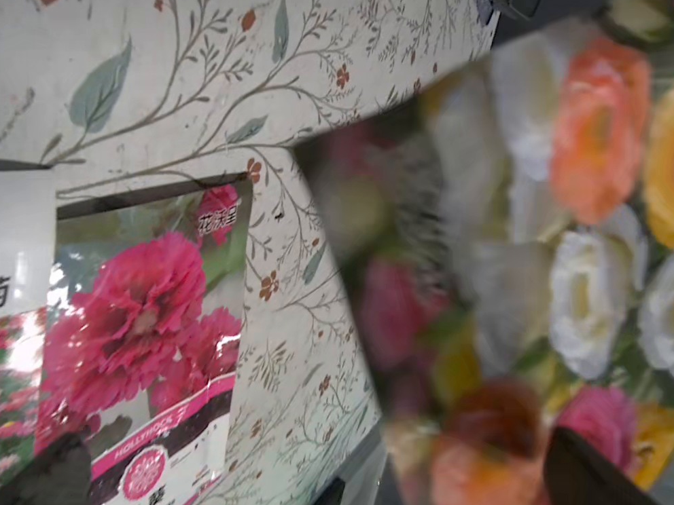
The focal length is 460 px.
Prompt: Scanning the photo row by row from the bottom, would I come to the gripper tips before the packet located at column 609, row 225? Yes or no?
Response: yes

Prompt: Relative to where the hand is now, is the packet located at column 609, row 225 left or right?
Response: right

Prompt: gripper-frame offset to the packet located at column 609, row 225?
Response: right by 6.0 centimeters; up by 4.2 centimeters; forward by 1.7 centimeters

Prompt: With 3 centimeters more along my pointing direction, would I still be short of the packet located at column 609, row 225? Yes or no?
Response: no

